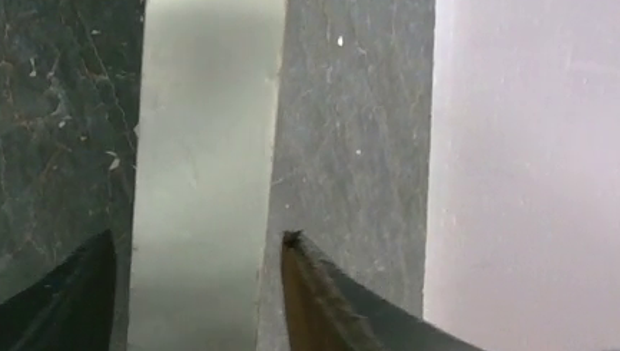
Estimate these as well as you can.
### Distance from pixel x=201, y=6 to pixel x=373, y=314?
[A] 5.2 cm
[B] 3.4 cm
A

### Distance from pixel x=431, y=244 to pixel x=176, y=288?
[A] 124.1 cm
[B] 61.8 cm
B

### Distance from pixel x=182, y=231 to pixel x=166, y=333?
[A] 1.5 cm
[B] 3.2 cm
A

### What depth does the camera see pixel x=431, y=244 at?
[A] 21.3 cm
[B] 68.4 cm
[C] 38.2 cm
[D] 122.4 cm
B

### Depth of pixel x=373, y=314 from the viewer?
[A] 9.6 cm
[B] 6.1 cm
A

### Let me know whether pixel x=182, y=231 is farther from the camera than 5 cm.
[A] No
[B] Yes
B

